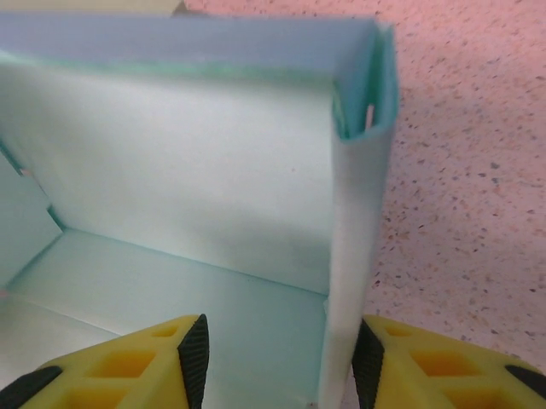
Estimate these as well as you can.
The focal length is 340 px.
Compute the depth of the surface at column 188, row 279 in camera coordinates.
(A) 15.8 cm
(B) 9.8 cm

(A)

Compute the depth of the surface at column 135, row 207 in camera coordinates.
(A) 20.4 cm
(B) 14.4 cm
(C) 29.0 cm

(B)

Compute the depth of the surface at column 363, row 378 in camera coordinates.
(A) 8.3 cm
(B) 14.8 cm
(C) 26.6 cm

(A)

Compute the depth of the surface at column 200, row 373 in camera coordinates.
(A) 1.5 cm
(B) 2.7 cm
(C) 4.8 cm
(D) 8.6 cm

(D)

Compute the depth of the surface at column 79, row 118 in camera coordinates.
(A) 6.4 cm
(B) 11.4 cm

(B)

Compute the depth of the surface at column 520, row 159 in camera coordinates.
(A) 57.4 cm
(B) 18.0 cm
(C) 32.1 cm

(B)

